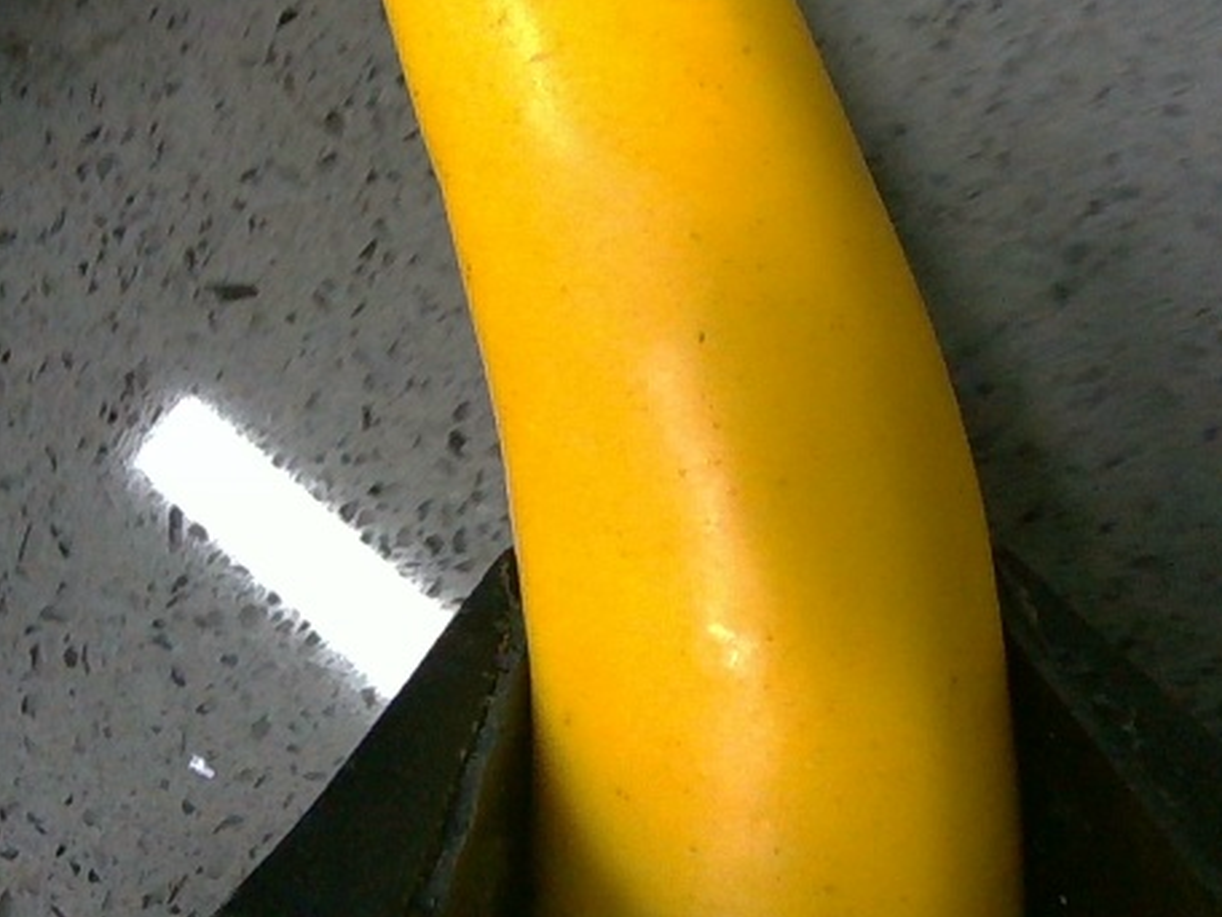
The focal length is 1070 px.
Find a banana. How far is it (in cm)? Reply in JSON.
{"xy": [673, 376], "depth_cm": 7.7}
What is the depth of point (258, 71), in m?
0.144
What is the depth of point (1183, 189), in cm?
13.0
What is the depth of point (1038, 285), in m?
0.129
